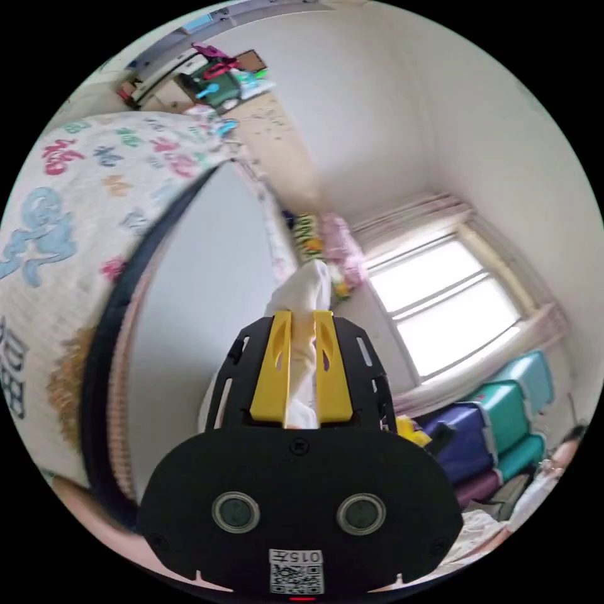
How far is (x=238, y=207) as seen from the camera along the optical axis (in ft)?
2.704

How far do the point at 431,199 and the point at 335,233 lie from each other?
210.3 centimetres

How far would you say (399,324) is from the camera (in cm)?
209.4

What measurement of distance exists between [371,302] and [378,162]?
88.12 inches

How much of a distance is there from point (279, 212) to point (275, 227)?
725 millimetres

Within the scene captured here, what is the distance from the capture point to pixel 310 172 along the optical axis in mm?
2081

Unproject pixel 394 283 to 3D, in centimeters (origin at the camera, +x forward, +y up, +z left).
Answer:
(241.1, 36.9, -134.9)

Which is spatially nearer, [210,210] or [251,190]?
[210,210]

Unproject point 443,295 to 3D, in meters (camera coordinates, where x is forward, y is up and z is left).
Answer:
(2.001, 0.179, -1.946)

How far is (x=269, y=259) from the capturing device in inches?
36.68

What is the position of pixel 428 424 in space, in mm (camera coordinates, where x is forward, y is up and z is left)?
(1031, -945, -1023)

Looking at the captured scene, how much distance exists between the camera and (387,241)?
2.259m

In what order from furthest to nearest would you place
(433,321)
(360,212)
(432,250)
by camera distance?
(360,212)
(432,250)
(433,321)

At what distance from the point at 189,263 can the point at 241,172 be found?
1.393 meters

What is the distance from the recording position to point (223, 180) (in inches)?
30.65

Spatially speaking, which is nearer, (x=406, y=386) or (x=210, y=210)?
(x=210, y=210)

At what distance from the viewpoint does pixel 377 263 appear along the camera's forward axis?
2.496 meters

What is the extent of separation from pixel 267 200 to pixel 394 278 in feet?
6.747

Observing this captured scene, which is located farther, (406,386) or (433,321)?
(433,321)

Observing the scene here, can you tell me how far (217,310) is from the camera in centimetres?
41.4

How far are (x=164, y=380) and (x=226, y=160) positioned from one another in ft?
4.935

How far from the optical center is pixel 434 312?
1.971m

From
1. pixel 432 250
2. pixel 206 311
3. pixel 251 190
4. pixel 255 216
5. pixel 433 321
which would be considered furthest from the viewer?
pixel 432 250
